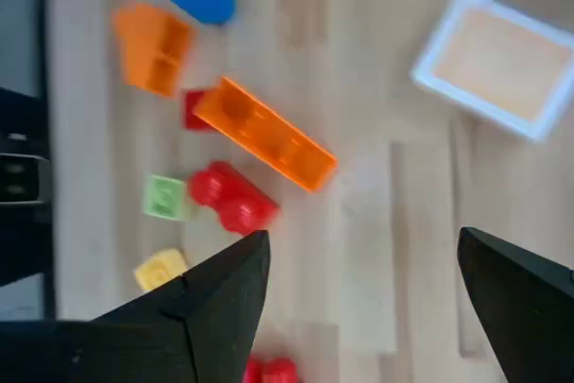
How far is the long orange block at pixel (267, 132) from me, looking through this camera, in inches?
I'd estimate 9.4 in.
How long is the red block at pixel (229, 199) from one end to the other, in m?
Around 0.062 m long.
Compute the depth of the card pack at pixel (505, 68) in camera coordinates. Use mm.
It's 219 mm away.
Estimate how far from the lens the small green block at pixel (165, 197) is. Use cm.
Close to 27.5 cm.
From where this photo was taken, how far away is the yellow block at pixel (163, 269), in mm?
Roughly 275 mm.
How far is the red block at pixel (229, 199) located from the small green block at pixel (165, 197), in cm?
Best guess: 6.5 cm.
